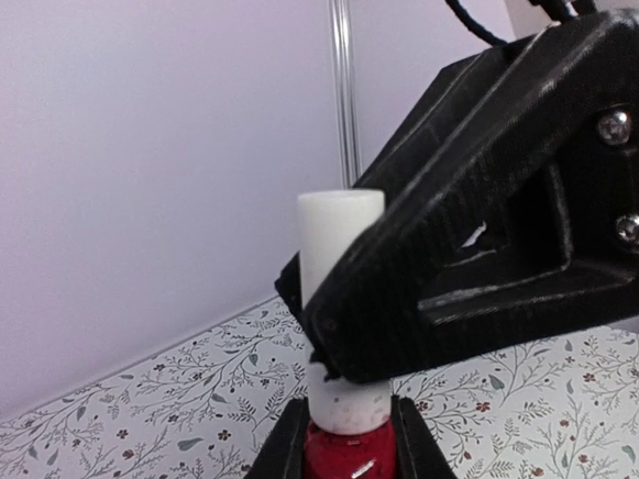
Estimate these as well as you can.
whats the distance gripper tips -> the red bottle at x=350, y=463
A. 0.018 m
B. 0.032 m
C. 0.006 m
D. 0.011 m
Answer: B
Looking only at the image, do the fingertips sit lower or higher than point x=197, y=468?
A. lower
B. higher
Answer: B
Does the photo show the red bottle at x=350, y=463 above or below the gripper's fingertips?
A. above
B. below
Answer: B
